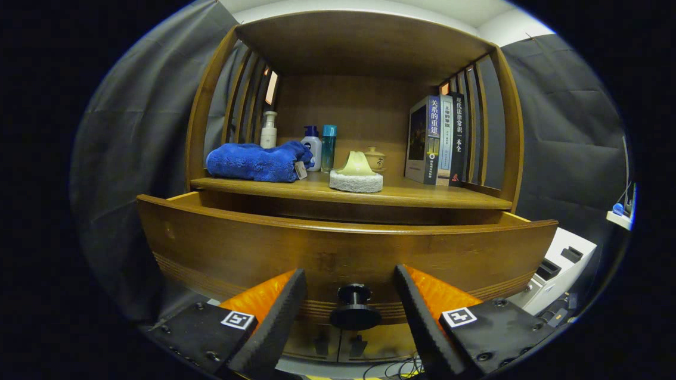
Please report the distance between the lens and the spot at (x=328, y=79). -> 0.557 metres
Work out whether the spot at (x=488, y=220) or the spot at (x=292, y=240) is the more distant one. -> the spot at (x=488, y=220)
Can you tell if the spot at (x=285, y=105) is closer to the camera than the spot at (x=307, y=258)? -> no
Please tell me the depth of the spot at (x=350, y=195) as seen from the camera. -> 0.252 metres
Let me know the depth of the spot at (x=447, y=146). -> 0.391 metres
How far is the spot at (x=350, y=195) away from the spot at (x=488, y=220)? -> 0.244 metres
